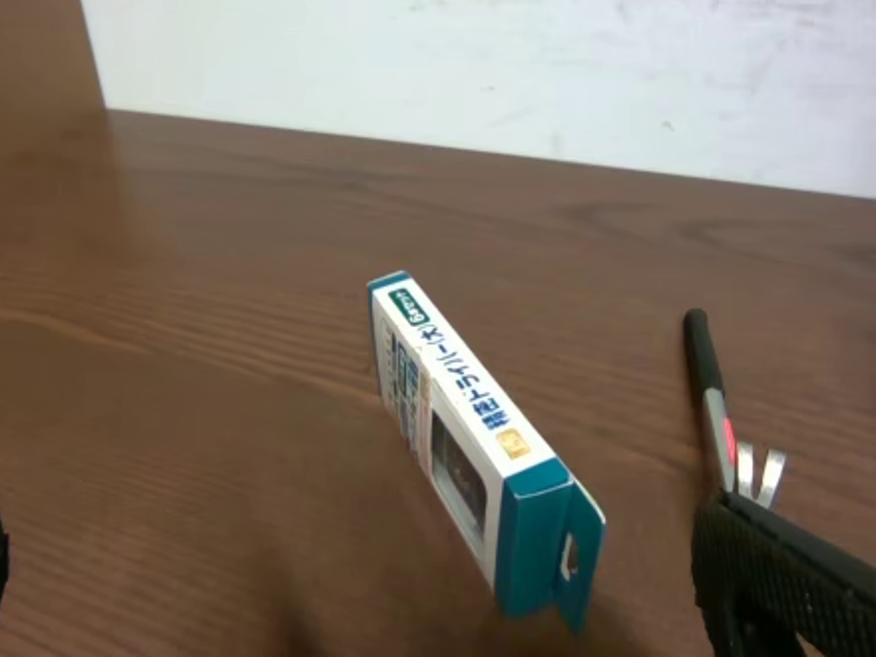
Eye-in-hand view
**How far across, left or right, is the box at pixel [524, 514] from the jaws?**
right: 5.0 centimetres

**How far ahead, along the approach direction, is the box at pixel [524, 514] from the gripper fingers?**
around 8.6 centimetres

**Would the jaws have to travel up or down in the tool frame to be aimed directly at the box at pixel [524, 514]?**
down

